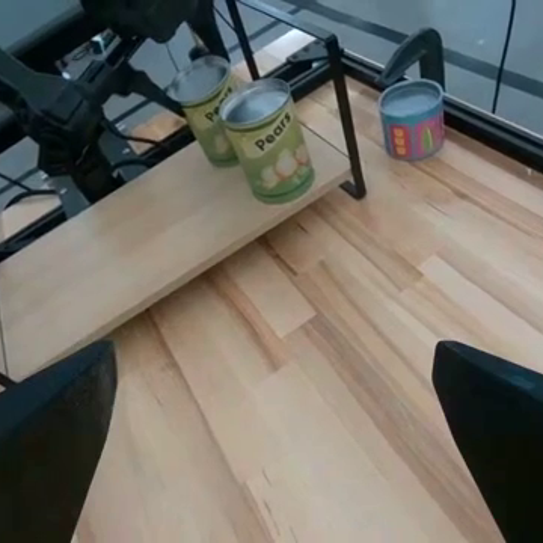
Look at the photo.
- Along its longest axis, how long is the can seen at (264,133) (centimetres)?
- About 11.4 cm
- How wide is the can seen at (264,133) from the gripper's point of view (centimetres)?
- About 6.2 cm
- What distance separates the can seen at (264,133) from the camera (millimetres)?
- About 432 mm
